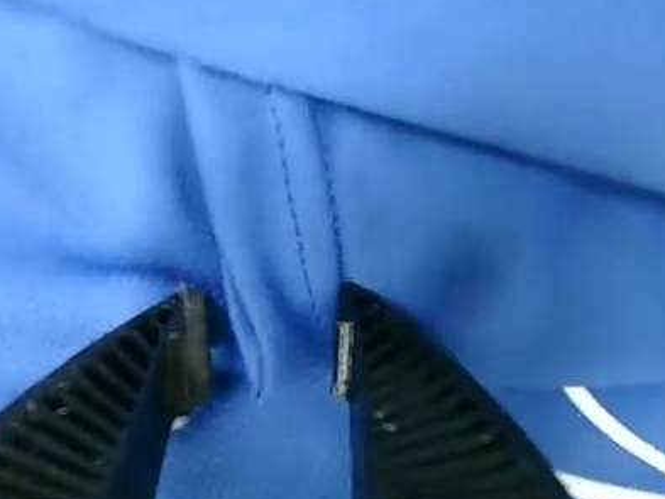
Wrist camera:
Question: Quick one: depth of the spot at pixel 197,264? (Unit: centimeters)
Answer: The depth is 12.7cm.

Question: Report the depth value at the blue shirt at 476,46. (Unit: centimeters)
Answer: That's 11.5cm.

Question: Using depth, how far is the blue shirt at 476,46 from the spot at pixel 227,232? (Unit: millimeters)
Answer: Somewhere around 47mm.

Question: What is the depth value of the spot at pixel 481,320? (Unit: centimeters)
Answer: 13.5cm, roughly.

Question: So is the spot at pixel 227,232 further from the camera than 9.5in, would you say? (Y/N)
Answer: N

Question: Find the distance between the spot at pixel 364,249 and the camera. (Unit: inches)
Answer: The camera is 5.1in from the spot at pixel 364,249.

